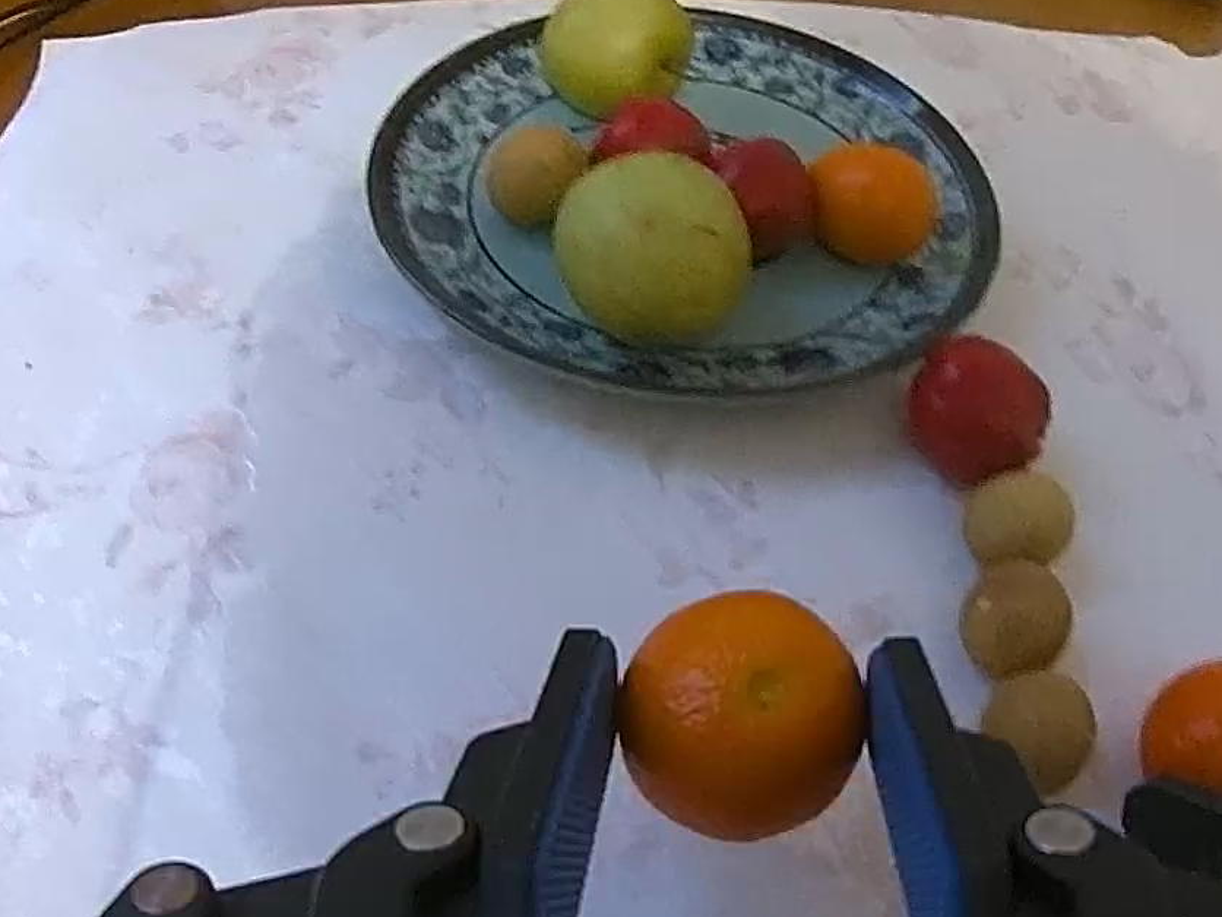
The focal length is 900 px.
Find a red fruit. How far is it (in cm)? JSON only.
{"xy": [977, 408], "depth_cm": 19.1}
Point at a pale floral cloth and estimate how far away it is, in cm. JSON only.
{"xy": [189, 553], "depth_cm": 16.3}
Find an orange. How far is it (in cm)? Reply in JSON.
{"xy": [741, 711], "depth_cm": 10.8}
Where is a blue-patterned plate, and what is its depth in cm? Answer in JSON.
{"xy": [814, 322], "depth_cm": 22.5}
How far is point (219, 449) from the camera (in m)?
0.179
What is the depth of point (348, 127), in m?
0.255
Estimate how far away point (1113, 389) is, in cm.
23.8
